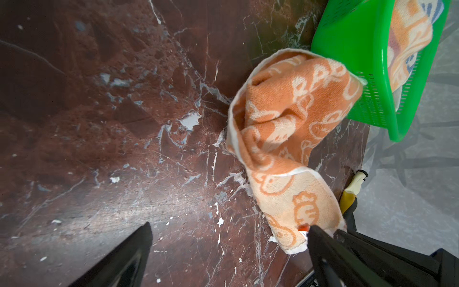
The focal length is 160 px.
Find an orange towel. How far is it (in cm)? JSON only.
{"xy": [300, 92], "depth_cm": 15.5}
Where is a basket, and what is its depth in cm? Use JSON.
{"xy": [351, 37], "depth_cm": 18.8}
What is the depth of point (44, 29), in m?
0.097
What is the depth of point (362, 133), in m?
0.452
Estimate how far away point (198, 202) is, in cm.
18.0
